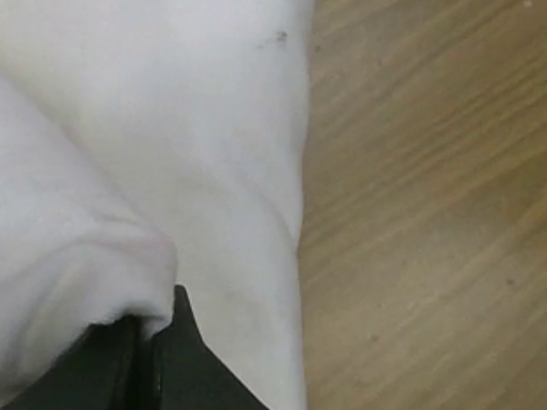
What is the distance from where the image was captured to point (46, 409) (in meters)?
0.08

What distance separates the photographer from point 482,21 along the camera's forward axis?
0.864 feet

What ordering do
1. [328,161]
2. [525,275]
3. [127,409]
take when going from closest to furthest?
[127,409]
[328,161]
[525,275]

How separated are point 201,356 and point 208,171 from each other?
0.311 feet

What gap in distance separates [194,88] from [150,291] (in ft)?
0.26

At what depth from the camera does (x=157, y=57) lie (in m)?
0.19

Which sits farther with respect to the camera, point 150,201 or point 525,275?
point 525,275

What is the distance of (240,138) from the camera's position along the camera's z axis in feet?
0.64

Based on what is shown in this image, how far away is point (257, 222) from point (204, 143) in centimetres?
2.7

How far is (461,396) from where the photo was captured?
0.844 feet

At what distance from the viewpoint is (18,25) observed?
0.18m

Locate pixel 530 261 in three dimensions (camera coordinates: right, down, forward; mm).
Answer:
(93, 21, 266)

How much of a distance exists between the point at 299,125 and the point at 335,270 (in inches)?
2.35

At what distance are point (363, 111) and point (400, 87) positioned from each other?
0.02 metres

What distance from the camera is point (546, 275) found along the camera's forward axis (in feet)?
0.88

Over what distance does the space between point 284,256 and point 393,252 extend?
6.5 centimetres

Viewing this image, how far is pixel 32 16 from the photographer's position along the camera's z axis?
0.611 ft

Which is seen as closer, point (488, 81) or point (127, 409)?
point (127, 409)

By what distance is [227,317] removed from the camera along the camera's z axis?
7.50 inches

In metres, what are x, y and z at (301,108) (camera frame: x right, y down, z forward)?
(0.008, -0.029, 0.210)

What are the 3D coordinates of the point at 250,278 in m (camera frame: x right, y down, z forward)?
(-0.007, 0.021, 0.193)

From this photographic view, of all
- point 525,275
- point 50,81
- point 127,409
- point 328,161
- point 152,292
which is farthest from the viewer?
point 525,275

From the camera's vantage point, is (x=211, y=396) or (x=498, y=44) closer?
(x=211, y=396)
